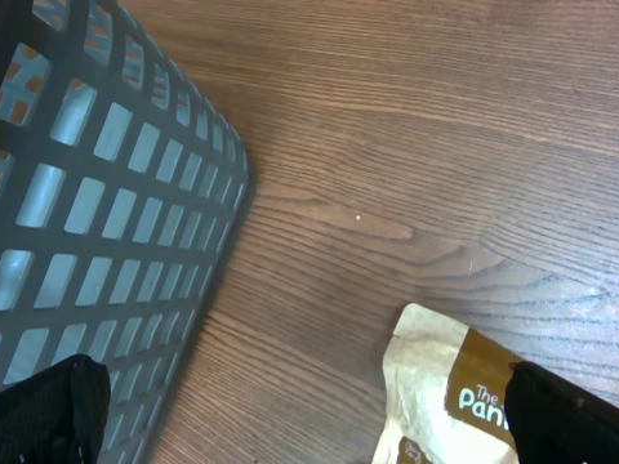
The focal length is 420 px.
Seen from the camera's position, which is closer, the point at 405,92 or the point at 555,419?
the point at 555,419

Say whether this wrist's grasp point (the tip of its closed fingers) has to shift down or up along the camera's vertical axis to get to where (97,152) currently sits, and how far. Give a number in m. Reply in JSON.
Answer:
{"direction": "up", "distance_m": 0.069}

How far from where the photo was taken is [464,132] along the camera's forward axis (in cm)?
32.4

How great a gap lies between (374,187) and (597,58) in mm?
182

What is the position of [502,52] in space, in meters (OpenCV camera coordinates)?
(0.149, -0.139, 0.323)

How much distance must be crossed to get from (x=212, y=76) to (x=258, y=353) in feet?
0.872

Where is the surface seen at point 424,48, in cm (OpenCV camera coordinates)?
(9.4, -15.1, 34.4)

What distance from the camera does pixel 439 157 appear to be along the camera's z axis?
12.87 inches

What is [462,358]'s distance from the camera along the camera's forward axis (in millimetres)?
263

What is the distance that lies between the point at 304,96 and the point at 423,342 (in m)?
0.230

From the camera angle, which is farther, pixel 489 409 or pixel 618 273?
pixel 618 273

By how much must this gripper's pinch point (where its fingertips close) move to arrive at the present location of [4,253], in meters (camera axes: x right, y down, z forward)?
(-0.116, -0.026, 0.064)

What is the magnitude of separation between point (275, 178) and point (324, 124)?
63 mm

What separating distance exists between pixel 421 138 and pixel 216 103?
0.647ft

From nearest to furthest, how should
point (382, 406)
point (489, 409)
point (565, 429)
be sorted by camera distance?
point (565, 429)
point (489, 409)
point (382, 406)

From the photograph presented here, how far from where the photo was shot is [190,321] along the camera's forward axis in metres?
0.324

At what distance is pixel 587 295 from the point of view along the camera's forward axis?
0.281 metres

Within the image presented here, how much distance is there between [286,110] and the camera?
0.376 meters

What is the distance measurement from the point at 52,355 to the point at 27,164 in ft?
0.319

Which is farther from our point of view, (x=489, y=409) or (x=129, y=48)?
(x=489, y=409)

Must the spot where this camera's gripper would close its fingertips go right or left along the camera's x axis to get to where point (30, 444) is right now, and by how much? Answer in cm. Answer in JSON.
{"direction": "left", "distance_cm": 4.7}

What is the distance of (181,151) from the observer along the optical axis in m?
0.240

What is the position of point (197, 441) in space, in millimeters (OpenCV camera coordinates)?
(-96, 180, 356)

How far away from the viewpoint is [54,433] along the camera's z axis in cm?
8.0

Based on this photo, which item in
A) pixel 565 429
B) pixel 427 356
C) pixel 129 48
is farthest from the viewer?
pixel 427 356

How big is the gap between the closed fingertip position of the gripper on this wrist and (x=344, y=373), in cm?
24.3

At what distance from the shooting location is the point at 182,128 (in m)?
0.235
